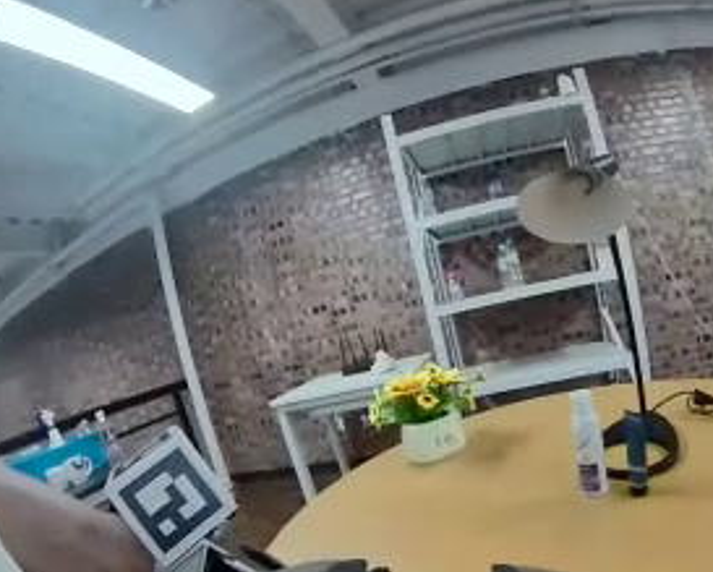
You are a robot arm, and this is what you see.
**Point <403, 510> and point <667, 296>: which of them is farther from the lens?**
point <667, 296>

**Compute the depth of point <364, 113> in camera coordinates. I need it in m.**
2.75 metres

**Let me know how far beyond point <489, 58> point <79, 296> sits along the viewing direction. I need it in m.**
1.58 metres

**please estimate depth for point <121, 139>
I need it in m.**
3.15 metres

